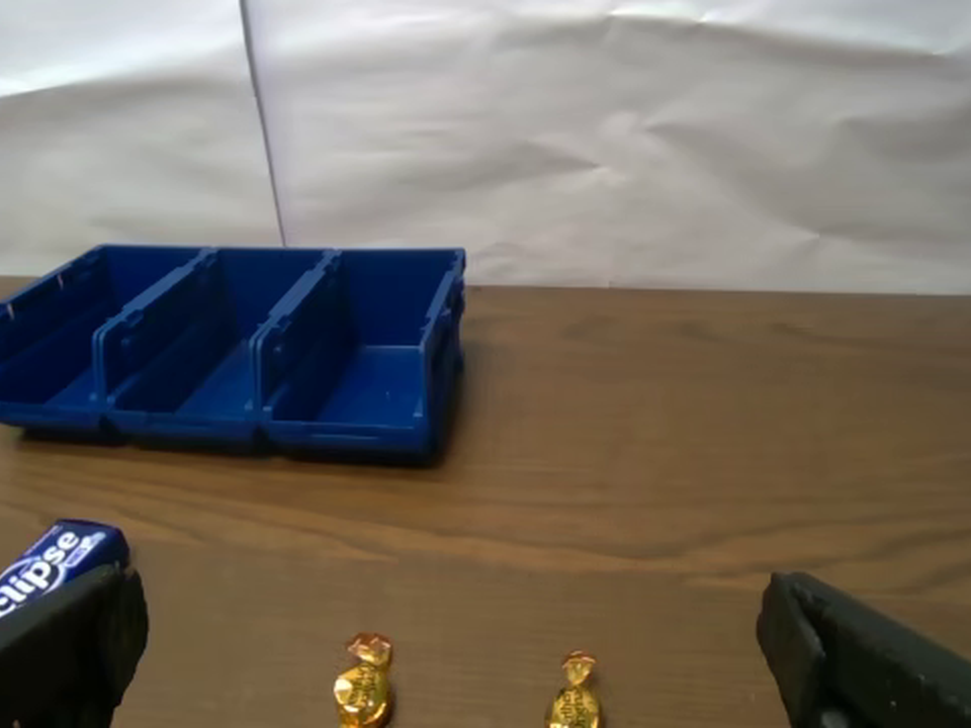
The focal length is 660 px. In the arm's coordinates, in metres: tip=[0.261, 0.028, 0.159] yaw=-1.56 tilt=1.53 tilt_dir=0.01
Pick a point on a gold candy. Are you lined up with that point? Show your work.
Gold candy: at (363, 688)
Spot straight below the gripper: below the picture
Error right in the picture ≈ -0.048 m
Error up in the picture ≈ 0.090 m
Picture right, in the arm's axes = (cos(yaw), sin(yaw)) = (cos(-1.56), sin(-1.56)) = (0.011, -1.000)
Picture up, in the arm's axes = (-sin(yaw), cos(yaw)) = (1.000, 0.011)
Move = error right × picture right + error up × picture up = -0.048 × (0.011, -1.000) + 0.090 × (1.000, 0.011) = (0.089, 0.049) m
Target = tip + move = (0.261, 0.028) + (0.089, 0.049) = (0.350, 0.077) m
Length of the move = √(0.089² + 0.049²) = 0.102 m
Lined up (within 0.02 m)? 0.102 ≥ 0.02, so no
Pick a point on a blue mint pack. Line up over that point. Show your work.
Blue mint pack: at (83, 544)
Spot straight below the gripper: below the picture
Error right in the picture ≈ -0.190 m
Error up in the picture ≈ 0.156 m
Picture right, in the arm's axes = (cos(yaw), sin(yaw)) = (cos(-1.56), sin(-1.56)) = (0.011, -1.000)
Picture up, in the arm's axes = (-sin(yaw), cos(yaw)) = (1.000, 0.011)
Move = error right × picture right + error up × picture up = -0.190 × (0.011, -1.000) + 0.156 × (1.000, 0.011) = (0.154, 0.192) m
Target = tip + move = (0.261, 0.028) + (0.154, 0.192) = (0.415, 0.220) m
Length of the move = √(0.154² + 0.192²) = 0.246 m
Lined up before moving (within 0.02 m)? 0.246 ≥ 0.02, so no
